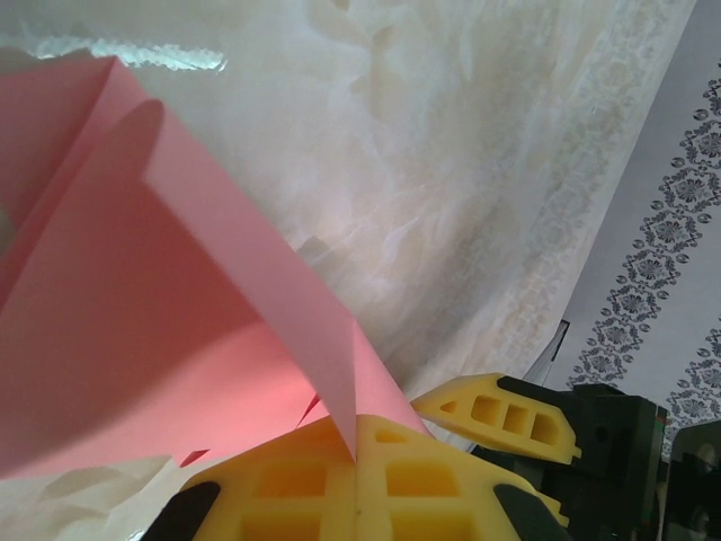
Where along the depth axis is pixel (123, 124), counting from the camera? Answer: 7.1 centimeters
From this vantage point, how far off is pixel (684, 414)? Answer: 68.0 centimeters
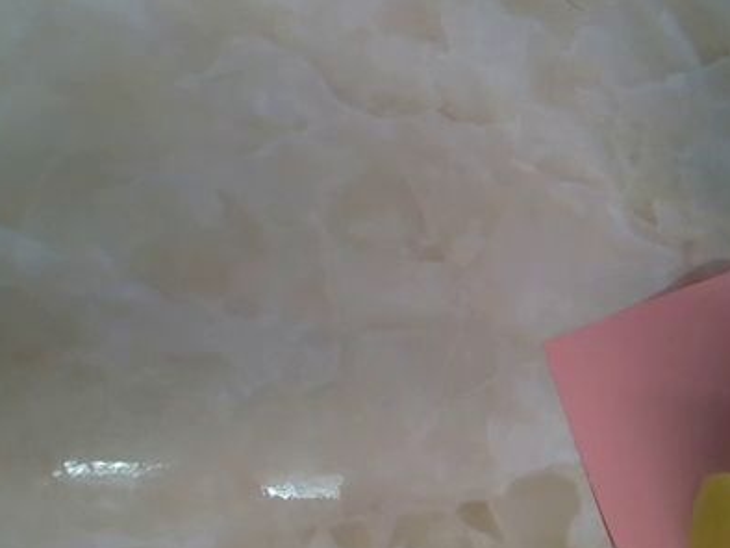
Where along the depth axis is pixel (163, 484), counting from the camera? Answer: 16.2 centimeters
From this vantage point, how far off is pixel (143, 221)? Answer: 16.9 centimeters
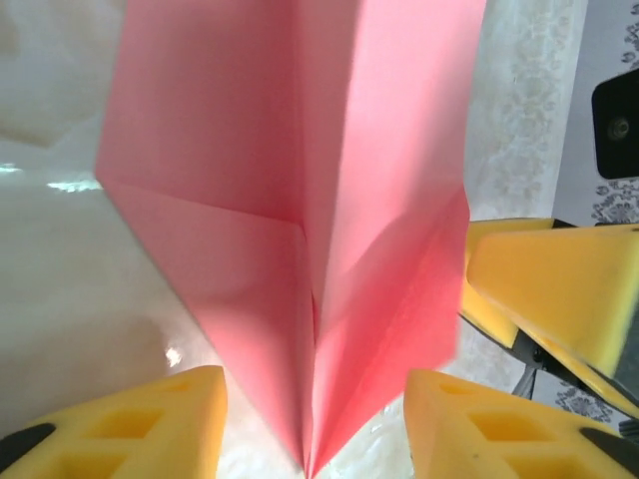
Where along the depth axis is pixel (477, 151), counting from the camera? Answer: 24.7 centimeters
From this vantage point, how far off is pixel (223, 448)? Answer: 11.7 centimeters
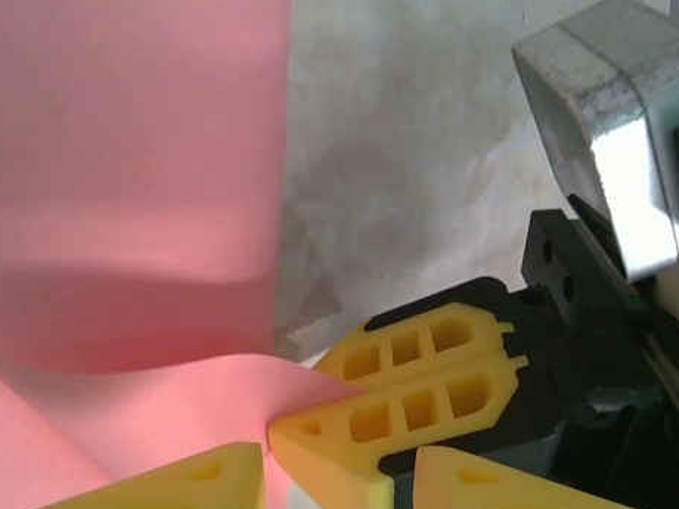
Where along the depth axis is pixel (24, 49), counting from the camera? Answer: 11.0 centimeters
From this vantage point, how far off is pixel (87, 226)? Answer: 12.5 centimeters
